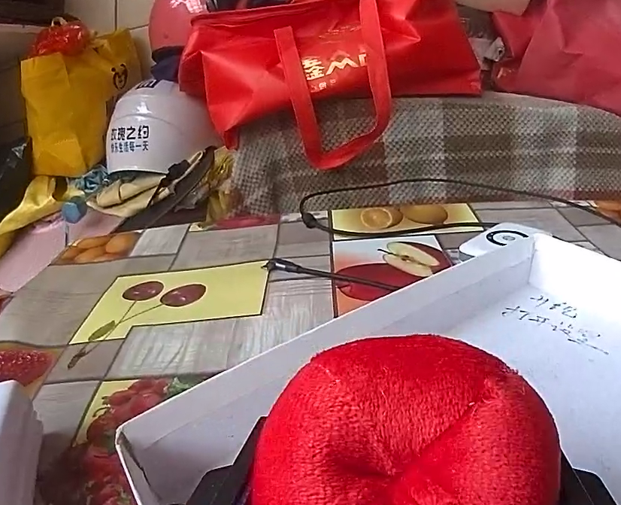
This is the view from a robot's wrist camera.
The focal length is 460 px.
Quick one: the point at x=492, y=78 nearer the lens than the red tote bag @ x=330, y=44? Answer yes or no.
No.

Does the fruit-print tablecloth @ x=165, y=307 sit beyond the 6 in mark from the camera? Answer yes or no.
Yes.

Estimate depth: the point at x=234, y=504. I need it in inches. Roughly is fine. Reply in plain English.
The range from the camera to the point at x=234, y=504 is 3 in.

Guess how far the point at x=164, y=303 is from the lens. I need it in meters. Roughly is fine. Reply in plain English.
Looking through the camera, the point at x=164, y=303 is about 0.37 m away.

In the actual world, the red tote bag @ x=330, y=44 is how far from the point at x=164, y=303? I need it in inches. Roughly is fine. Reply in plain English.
The segment joining the red tote bag @ x=330, y=44 and the point at x=164, y=303 has a length of 16 in.

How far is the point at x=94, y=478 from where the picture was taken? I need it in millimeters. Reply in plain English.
The z-distance from the camera to the point at x=94, y=478 is 196 mm.

